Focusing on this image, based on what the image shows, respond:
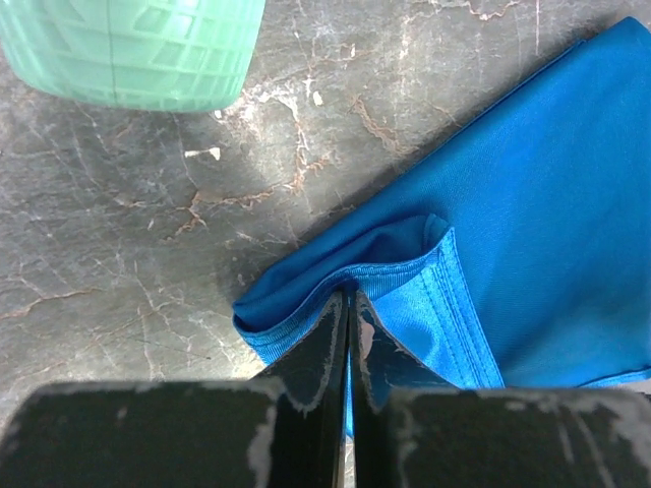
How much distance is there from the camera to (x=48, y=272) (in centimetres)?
11.4

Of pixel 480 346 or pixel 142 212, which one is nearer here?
pixel 142 212

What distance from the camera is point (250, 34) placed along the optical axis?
0.075 metres

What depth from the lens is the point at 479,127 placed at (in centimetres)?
14.7

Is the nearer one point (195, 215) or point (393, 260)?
point (195, 215)

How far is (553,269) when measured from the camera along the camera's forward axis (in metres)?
0.209

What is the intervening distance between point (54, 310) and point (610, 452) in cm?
12.8

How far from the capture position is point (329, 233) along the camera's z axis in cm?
14.3

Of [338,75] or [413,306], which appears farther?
[413,306]

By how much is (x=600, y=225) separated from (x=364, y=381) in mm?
187

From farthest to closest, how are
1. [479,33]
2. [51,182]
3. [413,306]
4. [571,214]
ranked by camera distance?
[571,214] → [413,306] → [479,33] → [51,182]

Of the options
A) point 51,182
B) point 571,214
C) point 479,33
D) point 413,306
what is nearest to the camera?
point 51,182

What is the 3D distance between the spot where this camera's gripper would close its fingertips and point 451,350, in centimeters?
6.8

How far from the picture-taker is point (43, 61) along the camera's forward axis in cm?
6.3

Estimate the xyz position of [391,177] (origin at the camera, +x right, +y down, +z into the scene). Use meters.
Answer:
(0.022, -0.022, 0.145)

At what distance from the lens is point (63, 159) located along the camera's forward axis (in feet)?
0.340

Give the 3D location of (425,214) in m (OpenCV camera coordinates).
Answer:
(0.036, -0.011, 0.154)

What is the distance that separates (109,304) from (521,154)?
0.147 metres

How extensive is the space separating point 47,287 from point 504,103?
0.487 feet

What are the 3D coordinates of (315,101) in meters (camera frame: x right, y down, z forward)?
(-0.002, -0.039, 0.122)

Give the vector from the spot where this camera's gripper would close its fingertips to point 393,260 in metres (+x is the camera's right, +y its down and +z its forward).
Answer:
(0.016, -0.013, 0.004)

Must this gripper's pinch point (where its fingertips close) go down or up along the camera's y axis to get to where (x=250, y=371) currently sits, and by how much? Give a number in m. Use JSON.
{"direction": "down", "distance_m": 0.027}

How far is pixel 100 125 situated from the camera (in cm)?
10.3

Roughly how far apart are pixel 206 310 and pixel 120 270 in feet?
0.094

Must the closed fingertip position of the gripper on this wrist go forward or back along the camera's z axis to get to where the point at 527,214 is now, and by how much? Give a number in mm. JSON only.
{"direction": "forward", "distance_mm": 32}

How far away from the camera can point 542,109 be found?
15.4 cm

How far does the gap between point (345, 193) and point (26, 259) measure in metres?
0.086
